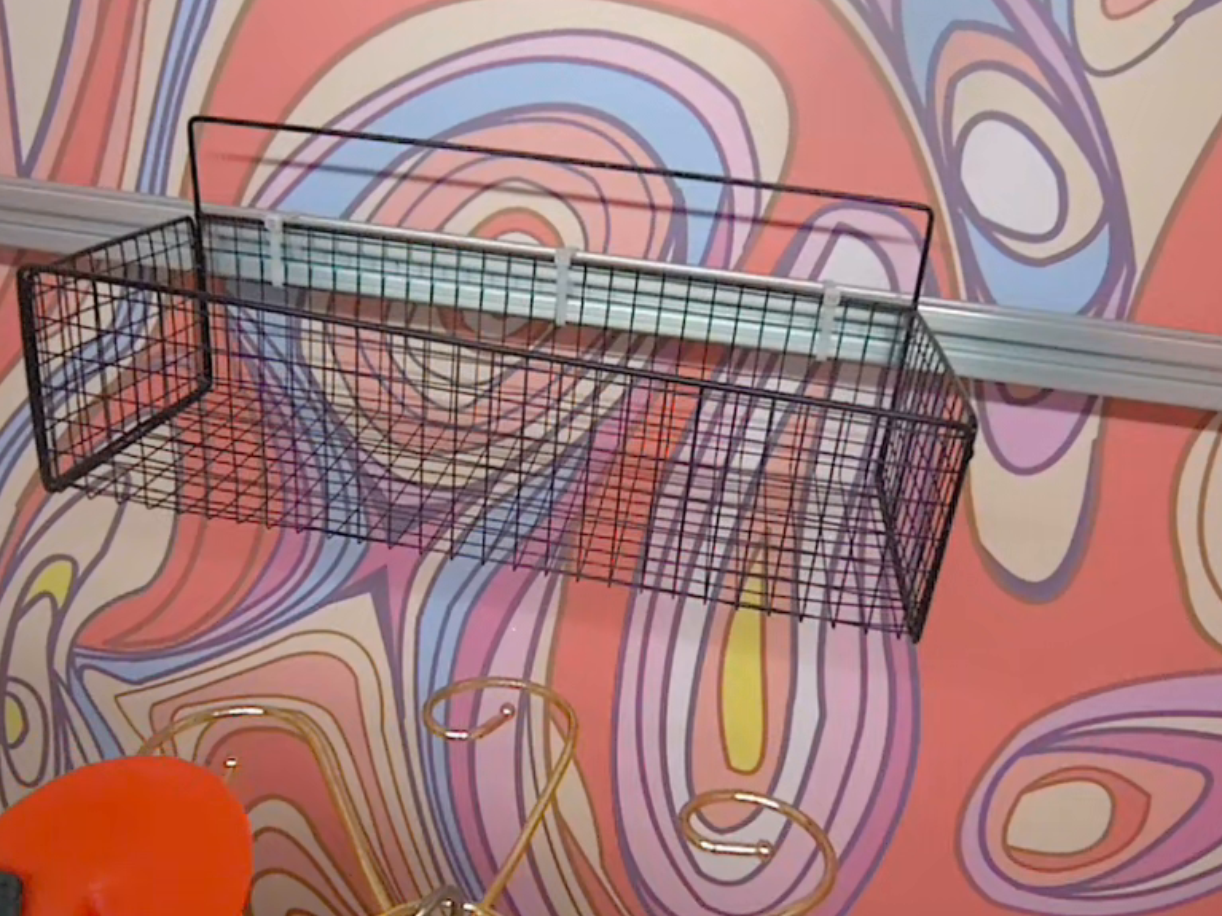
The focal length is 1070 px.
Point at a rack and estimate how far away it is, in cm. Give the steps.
Pixel: (497, 397)
Edge pixels: (463, 553), (533, 151)
Apparent size = √((533 − 463)² + (553 − 151)²) = 408 px
Actual size ≈ 21.9 cm
Depth = focal length × actual size / apparent size = 1070 × 21.9 / 408 = 57.4 cm
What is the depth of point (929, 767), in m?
0.66
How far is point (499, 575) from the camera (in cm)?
65.1
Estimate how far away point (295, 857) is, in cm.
73.2
